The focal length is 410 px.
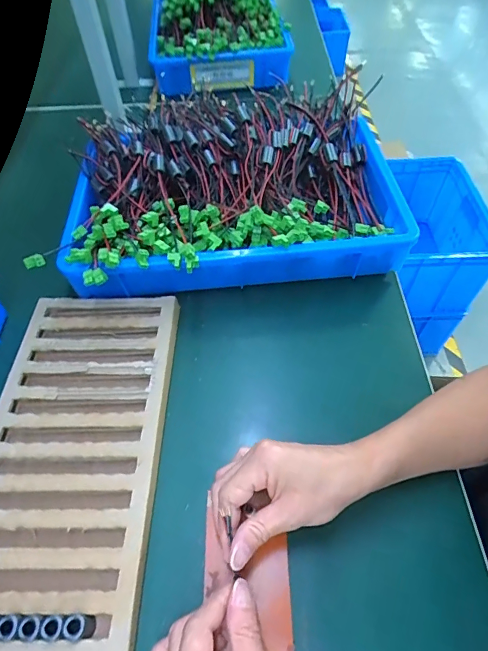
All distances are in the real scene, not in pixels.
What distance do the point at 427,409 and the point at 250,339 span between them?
0.208 metres

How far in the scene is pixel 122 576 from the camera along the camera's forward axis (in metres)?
0.344

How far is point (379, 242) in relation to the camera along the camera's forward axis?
0.480m

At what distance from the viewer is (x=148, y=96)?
33.30 inches

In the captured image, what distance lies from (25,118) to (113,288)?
1.737 feet

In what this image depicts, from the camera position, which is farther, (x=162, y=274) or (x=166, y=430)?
(x=162, y=274)

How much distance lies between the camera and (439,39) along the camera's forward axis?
5.254 feet

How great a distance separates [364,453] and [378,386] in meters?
0.136

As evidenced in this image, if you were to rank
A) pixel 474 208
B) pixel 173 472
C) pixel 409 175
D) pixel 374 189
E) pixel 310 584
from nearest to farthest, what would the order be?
pixel 310 584 < pixel 173 472 < pixel 374 189 < pixel 474 208 < pixel 409 175

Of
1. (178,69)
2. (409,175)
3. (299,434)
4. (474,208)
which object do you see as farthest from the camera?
(409,175)

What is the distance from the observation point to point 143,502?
37.7 centimetres

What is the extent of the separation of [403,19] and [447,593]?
207.1 centimetres

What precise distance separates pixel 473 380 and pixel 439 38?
176.0 centimetres

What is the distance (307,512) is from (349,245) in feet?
0.965

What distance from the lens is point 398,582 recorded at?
354 mm

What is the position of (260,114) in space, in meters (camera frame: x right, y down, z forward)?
(0.023, -0.298, 0.584)

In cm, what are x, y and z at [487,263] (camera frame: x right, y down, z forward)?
(55.8, -14.1, 94.4)

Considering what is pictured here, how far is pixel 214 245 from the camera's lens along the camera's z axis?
0.487 meters

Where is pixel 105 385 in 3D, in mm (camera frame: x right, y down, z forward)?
(-152, 66, 451)

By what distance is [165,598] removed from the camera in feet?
1.150

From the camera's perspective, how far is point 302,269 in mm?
510

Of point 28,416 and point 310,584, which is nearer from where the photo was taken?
point 310,584

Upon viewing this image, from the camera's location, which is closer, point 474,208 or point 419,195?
point 474,208
